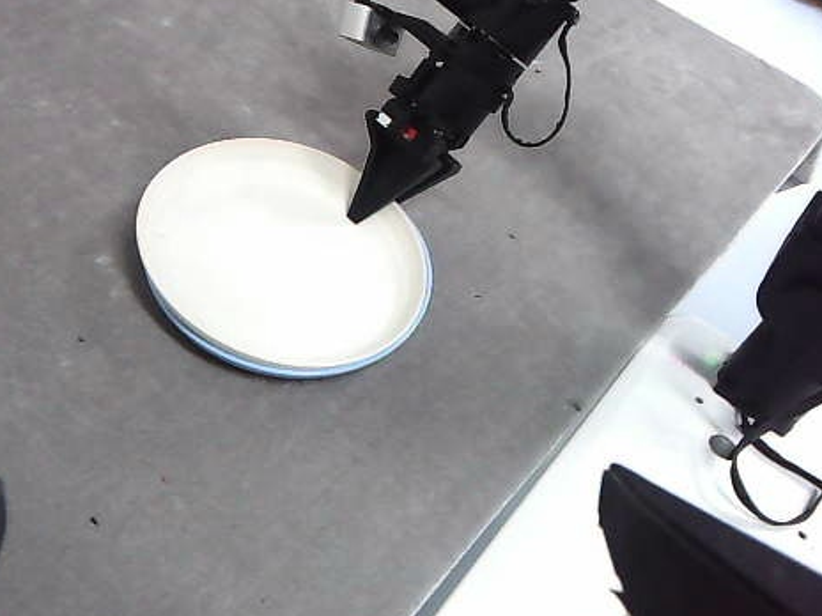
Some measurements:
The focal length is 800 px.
Does the white plate at (259,262) lie closer than 20 cm to the tips of the claw? (yes/no) Answer: no
